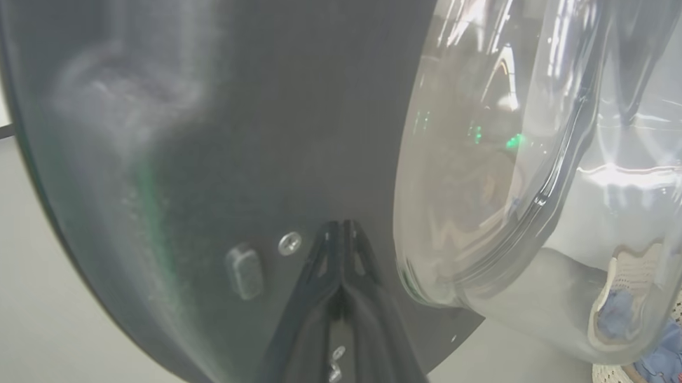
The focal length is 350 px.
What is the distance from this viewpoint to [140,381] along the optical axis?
1.726 feet

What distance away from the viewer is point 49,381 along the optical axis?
511 mm

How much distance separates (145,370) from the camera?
531mm

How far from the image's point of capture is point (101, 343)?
556 millimetres

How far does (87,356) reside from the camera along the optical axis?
0.540 metres

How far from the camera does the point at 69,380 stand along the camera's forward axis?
1.691 feet

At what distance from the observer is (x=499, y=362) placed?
20.88 inches

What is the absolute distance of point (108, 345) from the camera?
555mm
